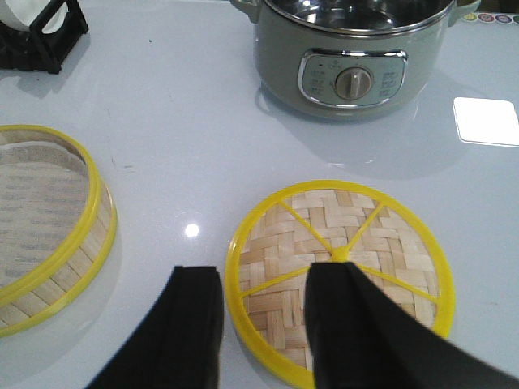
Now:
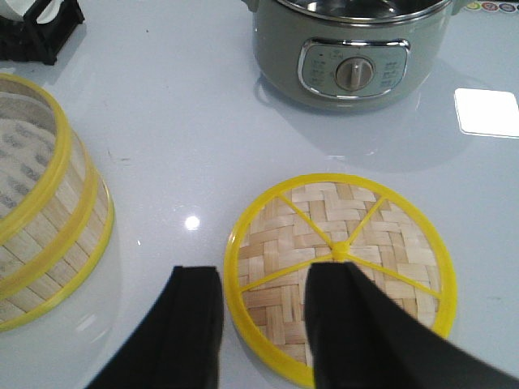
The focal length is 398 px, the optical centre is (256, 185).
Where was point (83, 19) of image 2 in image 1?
[88, 29]
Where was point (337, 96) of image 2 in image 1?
[337, 105]
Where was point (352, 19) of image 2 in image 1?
[351, 31]
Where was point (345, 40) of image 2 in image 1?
[344, 51]
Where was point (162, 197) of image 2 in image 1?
[164, 203]
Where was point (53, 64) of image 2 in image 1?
[57, 73]
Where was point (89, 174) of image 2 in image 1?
[93, 181]
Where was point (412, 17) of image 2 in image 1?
[409, 28]
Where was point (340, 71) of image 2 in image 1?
[339, 81]
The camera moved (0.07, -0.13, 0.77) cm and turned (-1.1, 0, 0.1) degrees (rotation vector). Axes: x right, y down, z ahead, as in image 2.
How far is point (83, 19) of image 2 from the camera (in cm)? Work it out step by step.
Match in image 1: (88, 29)
Lens distortion: small
Corrected for the turn = (88, 29) rotated by (1.1, 0, -0.1) degrees = (86, 20)
Shift in x = 86 − 83 = 3 px, too small to triangulate
Estimated depth ≈ 66.5 cm
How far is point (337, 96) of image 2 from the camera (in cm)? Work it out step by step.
Match in image 1: (337, 105)
Lens distortion: small
Corrected for the turn = (337, 105) rotated by (1.1, 0, -0.1) degrees = (337, 97)
Shift in y = 97 − 96 = 1 px, too small to triangulate
Estimated depth ≈ 47.0 cm
